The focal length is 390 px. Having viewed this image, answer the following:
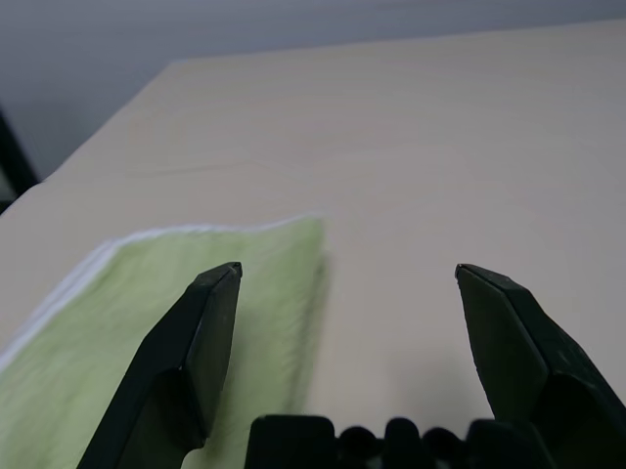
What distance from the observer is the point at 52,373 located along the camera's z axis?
0.20 metres

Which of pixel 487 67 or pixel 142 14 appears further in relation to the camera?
pixel 142 14

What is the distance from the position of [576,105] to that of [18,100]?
1285 mm

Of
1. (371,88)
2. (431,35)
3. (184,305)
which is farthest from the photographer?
(431,35)

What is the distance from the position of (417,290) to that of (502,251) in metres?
0.07

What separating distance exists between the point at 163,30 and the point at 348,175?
2.537ft

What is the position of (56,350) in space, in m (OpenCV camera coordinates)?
(-0.142, 0.062, 0.212)

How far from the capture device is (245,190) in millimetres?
347

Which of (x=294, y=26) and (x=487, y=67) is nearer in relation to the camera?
(x=487, y=67)

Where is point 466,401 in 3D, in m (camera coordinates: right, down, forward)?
(0.067, 0.071, 0.167)

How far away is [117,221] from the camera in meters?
0.32

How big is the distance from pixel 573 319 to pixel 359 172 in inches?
8.21

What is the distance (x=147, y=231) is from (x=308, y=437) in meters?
0.28

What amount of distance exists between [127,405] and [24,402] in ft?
0.55

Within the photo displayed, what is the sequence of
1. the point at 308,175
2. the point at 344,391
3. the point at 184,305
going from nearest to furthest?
the point at 184,305
the point at 344,391
the point at 308,175

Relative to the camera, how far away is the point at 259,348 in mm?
198

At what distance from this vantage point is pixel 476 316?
0.360 ft

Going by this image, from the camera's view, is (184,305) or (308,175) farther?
(308,175)

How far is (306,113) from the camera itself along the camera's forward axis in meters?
0.50

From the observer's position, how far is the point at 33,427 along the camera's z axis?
0.573 feet

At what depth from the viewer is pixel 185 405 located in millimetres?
79

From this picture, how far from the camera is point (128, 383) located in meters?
0.07

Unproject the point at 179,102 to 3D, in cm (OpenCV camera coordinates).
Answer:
(-21.0, -21.6, 60.5)
